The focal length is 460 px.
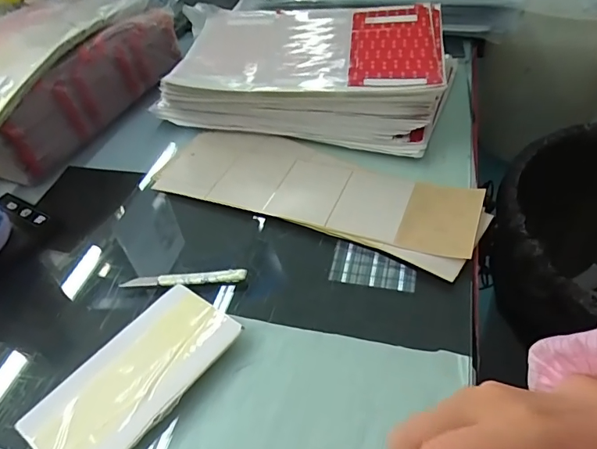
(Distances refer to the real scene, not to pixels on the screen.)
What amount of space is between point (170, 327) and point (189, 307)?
2.2 centimetres

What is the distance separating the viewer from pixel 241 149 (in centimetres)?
55.2

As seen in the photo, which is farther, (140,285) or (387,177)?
(387,177)

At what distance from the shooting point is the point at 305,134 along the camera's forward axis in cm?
53.3

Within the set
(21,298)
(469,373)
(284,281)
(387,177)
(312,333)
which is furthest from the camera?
(21,298)

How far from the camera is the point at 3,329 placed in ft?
1.682

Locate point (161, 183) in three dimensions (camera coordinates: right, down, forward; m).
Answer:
(-0.151, -0.045, 0.513)

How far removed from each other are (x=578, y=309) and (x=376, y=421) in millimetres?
408

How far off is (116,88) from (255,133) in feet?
0.667

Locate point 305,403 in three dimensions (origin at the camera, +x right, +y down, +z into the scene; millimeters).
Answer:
(5, 126, 326)

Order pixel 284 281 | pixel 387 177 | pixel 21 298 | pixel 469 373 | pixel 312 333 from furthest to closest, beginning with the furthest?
pixel 21 298 → pixel 387 177 → pixel 284 281 → pixel 312 333 → pixel 469 373

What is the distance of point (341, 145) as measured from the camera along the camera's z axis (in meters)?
0.522

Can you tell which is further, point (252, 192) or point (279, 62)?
point (279, 62)

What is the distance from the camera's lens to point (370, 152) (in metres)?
0.512

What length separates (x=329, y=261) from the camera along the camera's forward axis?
0.412 metres

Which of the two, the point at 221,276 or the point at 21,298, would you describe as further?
the point at 21,298

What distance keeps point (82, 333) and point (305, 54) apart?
438 millimetres

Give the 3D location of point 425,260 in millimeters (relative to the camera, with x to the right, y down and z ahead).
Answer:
(111, 31, 399)

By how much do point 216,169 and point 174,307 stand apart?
0.642 feet

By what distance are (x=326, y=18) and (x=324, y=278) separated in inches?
15.78

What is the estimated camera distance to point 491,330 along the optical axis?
2.332ft

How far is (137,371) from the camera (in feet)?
1.137

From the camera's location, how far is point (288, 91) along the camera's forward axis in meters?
0.493
